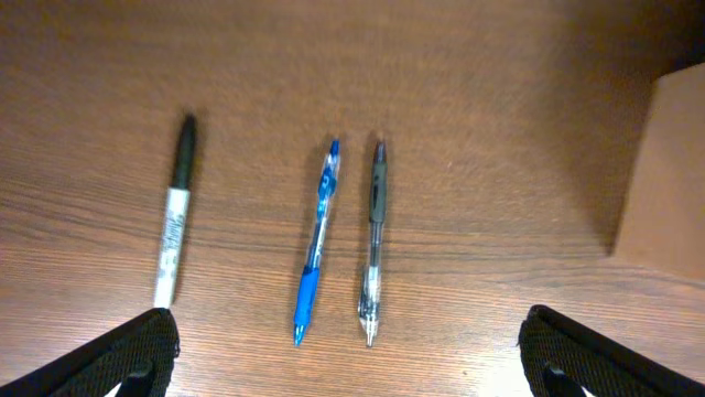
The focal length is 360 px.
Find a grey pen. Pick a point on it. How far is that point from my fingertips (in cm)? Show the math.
Where the fingertips would meet: at (349, 326), depth ≈ 9.5 cm
Grey pen: at (370, 291), depth ≈ 24.6 cm
Ahead = object depth − fingertip depth = 24.6 − 9.5 = 15.1 cm
Right of the fingertips ≈ 1.3 cm
Down from the fingertips ≈ 3.0 cm
Straight-line distance = √(ahead² + right² + down²) = √(15.1² + 1.3² + 3.0²) = 15.4 cm
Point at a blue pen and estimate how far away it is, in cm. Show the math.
Pixel: (332, 164)
Opposite edges: (297, 346), (335, 140)
Size in the image = √((335 − 297)² + (346 − 140)²) = 209 px
Real size ≈ 14.4 cm
Distance = focal length × real size / size in the image = 360 × 14.4 / 209 = 24.8 cm
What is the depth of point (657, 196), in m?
0.229
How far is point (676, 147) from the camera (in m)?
0.221
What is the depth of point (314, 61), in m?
0.247
